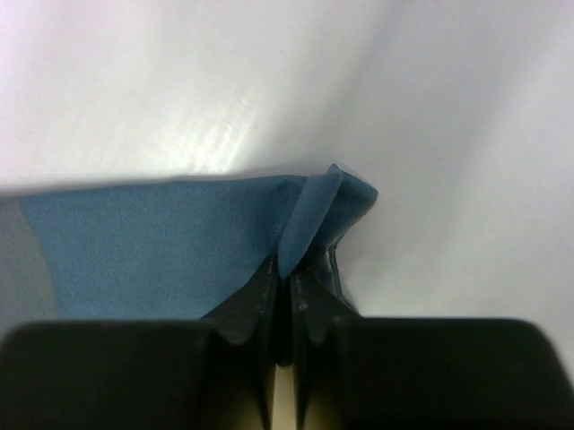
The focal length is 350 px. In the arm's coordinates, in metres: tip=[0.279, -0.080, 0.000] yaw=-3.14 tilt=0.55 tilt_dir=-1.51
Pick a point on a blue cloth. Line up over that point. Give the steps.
Blue cloth: pixel (160, 234)
Going straight down, the gripper lands at: (284, 263)
Gap right in the image ≈ -0.049 m
Gap up in the image ≈ 0.014 m
Image right, in the arm's axes = (cos(yaw), sin(yaw)) = (cos(-3.14), sin(-3.14)) = (-1.000, -0.002)
Image up, in the arm's axes = (-sin(yaw), cos(yaw)) = (0.002, -1.000)
Move = gap right × image right + gap up × image up = -0.049 × (-1.000, -0.002) + 0.014 × (0.002, -1.000) = (0.049, -0.014) m
New position = tip + move = (0.279, -0.080) + (0.049, -0.014) = (0.328, -0.094) m
Distance to move = √(0.049² + (-0.014)²) = 0.051 m
Lined up to begin with (within 0.02 m)? 0.051 ≥ 0.02, so no
